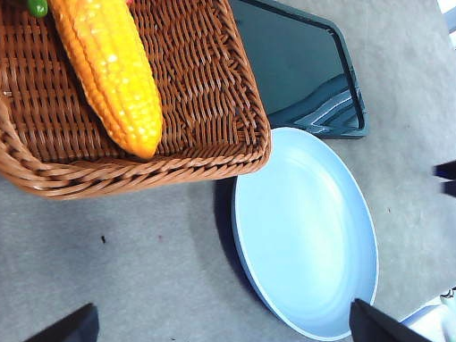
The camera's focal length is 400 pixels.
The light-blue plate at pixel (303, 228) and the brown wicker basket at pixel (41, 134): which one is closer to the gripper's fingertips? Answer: The brown wicker basket.
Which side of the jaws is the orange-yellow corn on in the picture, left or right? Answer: Left.
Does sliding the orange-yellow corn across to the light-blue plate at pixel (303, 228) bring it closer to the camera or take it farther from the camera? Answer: Farther.
